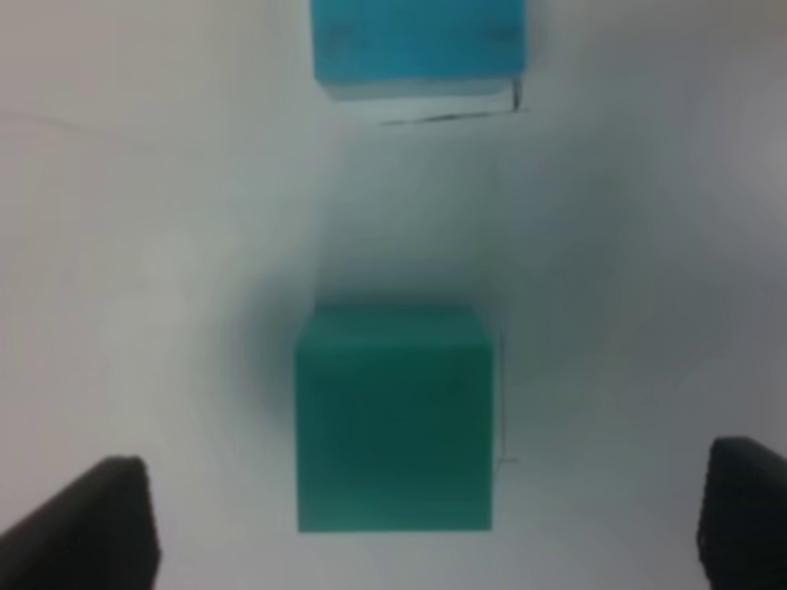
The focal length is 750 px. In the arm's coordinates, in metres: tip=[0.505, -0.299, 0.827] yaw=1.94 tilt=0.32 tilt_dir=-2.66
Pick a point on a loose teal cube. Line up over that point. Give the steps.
Loose teal cube: pixel (394, 419)
Going straight down, the gripper lands at: (409, 436)
Offset right in the picture ≈ -0.003 m
Offset up in the picture ≈ 0.003 m
Picture right, in the arm's axes = (cos(yaw), sin(yaw)) = (cos(1.94), sin(1.94)) = (-0.361, 0.933)
Picture up, in the arm's axes = (-sin(yaw), cos(yaw)) = (-0.933, -0.361)
Move = offset right * picture right + offset up * picture up = -0.003 * (-0.361, 0.933) + 0.003 * (-0.933, -0.361) = (-0.002, -0.004) m
Goal = tip + move = (0.505, -0.299) + (-0.002, -0.004) = (0.503, -0.303) m
Length of the move = sqrt((-0.002)^2 + (-0.004)^2) = 0.004 m
Lined up to begin with (within 0.02 m)? 0.004 < 0.02, so yes
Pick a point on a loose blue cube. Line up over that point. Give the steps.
Loose blue cube: pixel (417, 42)
Going straight down, the gripper lands at: (409, 436)
Offset right in the picture ≈ 0.001 m
Offset up in the picture ≈ 0.075 m
Picture right, in the arm's axes = (cos(yaw), sin(yaw)) = (cos(1.94), sin(1.94)) = (-0.361, 0.933)
Picture up, in the arm's axes = (-sin(yaw), cos(yaw)) = (-0.933, -0.361)
Move = offset right * picture right + offset up * picture up = 0.001 * (-0.361, 0.933) + 0.075 * (-0.933, -0.361) = (-0.070, -0.026) m
Goal = tip + move = (0.505, -0.299) + (-0.070, -0.026) = (0.435, -0.325) m
Length of the move = sqrt((-0.070)^2 + (-0.026)^2) = 0.075 m
Lined up to begin with (within 0.02 m)? 0.075 >= 0.02, so no
